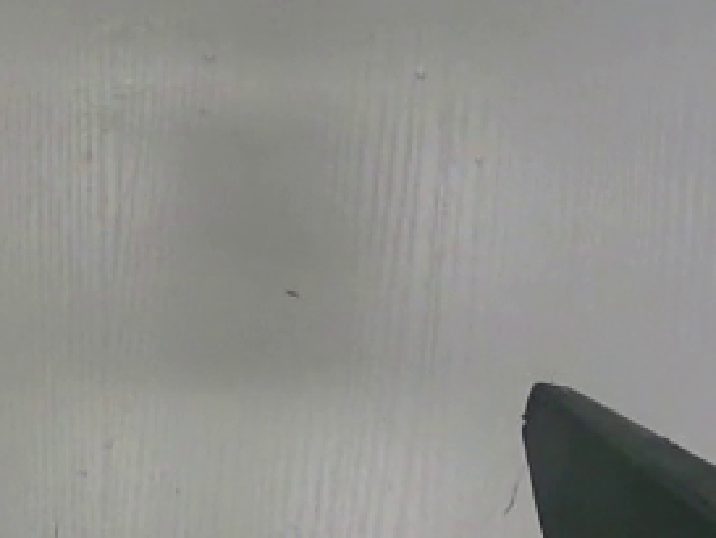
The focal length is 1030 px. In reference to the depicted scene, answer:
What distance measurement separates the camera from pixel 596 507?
12.4cm

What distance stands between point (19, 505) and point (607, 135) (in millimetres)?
239

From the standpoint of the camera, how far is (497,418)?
1.183 feet

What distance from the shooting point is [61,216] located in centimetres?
33.8

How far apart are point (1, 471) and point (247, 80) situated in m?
0.16

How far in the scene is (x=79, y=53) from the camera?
0.33 meters

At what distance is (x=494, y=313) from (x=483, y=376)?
2.2 cm

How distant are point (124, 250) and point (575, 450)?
238 millimetres

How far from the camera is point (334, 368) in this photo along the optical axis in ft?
1.16

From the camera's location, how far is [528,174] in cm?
34.9

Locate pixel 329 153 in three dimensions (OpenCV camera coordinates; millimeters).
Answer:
(-10, -38, 343)

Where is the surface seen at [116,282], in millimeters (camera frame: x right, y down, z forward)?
(-83, 4, 343)

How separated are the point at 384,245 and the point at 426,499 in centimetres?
9.1

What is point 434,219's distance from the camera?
349 millimetres

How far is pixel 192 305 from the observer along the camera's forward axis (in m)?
0.35

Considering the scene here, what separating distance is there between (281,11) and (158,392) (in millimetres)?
135

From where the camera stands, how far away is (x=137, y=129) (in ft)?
1.10

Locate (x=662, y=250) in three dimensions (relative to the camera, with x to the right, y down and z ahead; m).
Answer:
(0.101, -0.006, 0.357)
